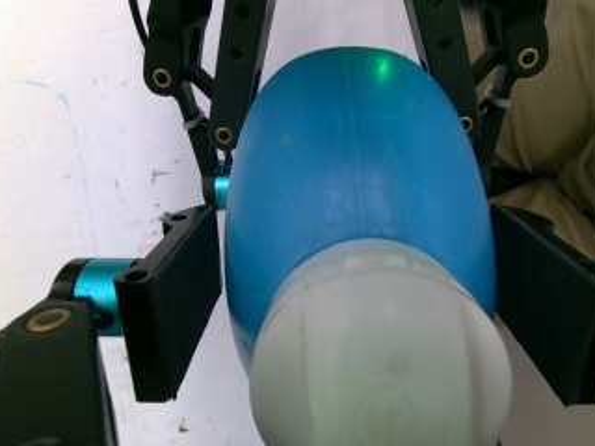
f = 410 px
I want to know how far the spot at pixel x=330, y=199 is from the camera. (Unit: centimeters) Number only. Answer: 6.6
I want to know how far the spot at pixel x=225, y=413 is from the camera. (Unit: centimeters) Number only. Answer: 33.5
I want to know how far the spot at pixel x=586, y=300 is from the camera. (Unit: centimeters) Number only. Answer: 6.4
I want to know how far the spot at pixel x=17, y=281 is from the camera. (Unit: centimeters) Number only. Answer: 33.4
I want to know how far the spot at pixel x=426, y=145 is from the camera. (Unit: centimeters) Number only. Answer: 6.9
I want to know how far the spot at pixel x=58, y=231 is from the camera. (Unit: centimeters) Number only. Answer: 32.7
